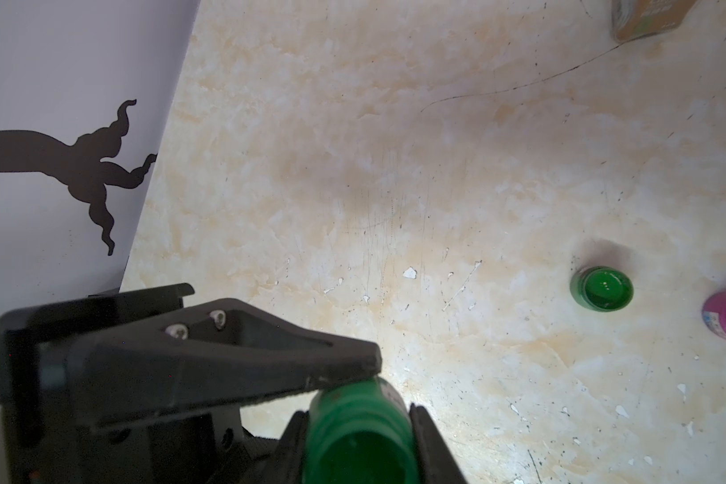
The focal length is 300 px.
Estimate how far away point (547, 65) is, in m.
0.27
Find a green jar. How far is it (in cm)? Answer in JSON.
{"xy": [370, 414], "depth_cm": 7.4}
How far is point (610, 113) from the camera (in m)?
0.25
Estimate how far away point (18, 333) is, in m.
0.08
